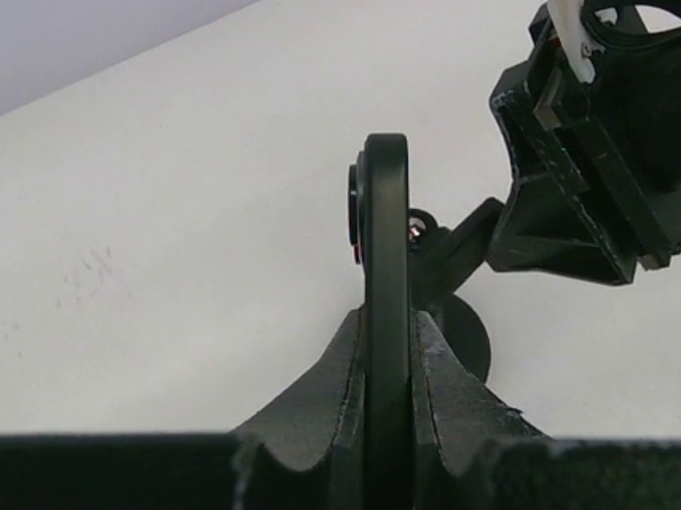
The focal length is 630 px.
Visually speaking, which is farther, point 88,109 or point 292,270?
point 88,109

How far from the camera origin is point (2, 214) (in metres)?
0.592

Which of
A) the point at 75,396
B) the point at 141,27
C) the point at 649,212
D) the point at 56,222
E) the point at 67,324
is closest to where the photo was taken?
the point at 649,212

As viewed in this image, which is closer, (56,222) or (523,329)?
(523,329)

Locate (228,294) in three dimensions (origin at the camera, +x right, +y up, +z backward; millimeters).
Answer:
(-89, -32, -516)

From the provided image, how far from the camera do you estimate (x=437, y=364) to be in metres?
0.105

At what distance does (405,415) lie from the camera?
0.340 ft

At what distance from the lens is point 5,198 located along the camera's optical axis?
0.602 metres

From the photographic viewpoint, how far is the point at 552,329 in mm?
462

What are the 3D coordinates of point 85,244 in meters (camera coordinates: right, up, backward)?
(-0.219, 0.009, -0.562)

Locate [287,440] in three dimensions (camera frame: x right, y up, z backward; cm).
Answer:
(-0.6, -2.2, -7.5)

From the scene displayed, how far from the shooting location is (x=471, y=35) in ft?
2.096

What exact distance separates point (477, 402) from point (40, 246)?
21.86 inches

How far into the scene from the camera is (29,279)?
0.551 metres

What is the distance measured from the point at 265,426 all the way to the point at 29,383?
48.1 cm

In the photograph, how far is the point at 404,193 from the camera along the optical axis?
0.113 meters

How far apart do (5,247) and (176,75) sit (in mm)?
234

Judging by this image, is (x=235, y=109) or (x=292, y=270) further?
(x=235, y=109)

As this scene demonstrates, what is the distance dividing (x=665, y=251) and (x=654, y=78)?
0.213ft

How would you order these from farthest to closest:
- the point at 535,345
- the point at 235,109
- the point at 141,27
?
the point at 141,27 > the point at 235,109 > the point at 535,345

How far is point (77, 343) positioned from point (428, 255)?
0.336 metres

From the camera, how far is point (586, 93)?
198 mm

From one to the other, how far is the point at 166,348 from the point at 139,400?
0.044 meters
